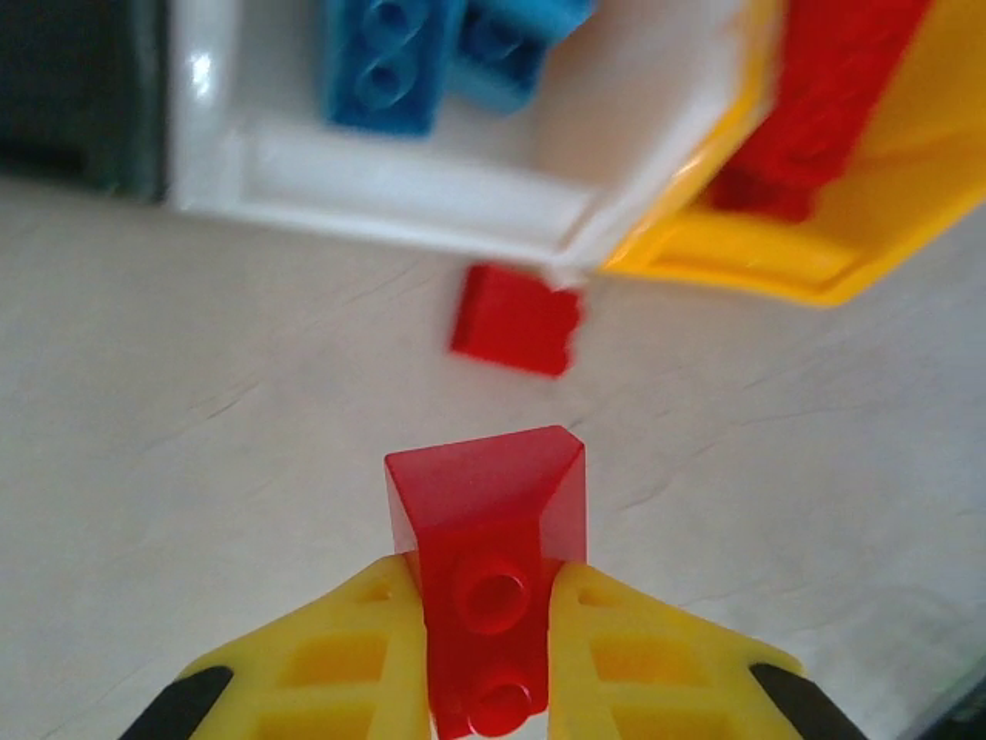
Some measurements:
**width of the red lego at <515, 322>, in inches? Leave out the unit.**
1.5

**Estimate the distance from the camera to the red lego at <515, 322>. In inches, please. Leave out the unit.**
7.8

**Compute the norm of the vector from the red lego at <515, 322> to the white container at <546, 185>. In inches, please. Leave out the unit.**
1.9

